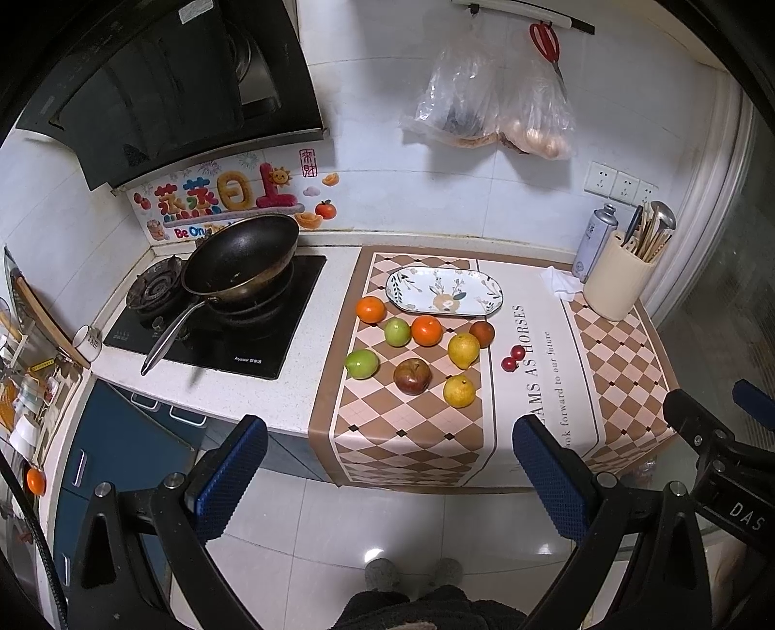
1. If someone assumed the oval plate near 415,290 was exactly as large as the orange near 426,329, would they overestimate or underestimate the size of the oval plate near 415,290?
underestimate
2. To reach the black frying pan near 243,257 from the image centre, should the gripper move towards or away from the image's left edge?
towards
